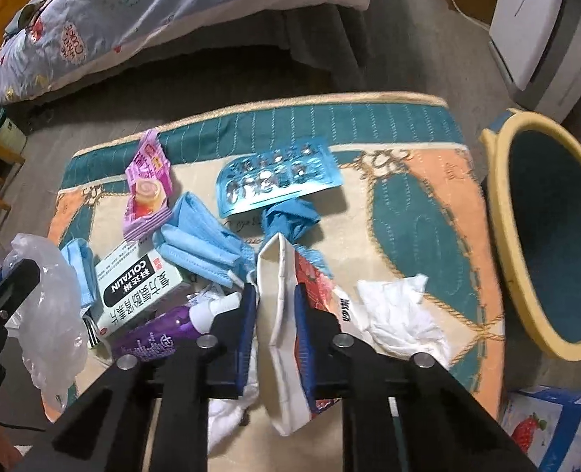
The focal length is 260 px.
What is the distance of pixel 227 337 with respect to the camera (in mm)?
82

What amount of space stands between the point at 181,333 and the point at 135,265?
0.077m

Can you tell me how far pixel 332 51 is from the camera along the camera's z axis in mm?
385

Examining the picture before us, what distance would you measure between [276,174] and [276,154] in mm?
25

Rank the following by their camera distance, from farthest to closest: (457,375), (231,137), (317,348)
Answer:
(231,137) → (457,375) → (317,348)

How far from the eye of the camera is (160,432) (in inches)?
1.58

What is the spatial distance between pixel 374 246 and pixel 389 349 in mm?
77

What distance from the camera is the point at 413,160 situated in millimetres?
203

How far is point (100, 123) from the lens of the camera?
65.2 centimetres

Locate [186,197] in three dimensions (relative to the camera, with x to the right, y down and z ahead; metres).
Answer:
(-0.082, -0.030, 0.193)

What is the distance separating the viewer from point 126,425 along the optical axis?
4.2cm

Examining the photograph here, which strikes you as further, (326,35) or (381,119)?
(326,35)

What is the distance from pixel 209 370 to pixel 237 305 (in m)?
0.096

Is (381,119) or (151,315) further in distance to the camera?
(381,119)

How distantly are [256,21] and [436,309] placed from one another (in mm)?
498

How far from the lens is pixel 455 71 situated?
531 mm

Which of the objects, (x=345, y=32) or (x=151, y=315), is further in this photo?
(x=345, y=32)

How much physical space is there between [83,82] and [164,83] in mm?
344

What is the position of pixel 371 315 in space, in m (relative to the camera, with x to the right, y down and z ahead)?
(0.057, 0.056, 0.170)

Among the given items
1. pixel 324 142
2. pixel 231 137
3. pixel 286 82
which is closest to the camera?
pixel 324 142

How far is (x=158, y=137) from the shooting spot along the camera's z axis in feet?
0.806

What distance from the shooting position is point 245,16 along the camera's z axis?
0.305 metres

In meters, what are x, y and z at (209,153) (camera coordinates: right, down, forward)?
(-0.079, -0.081, 0.238)
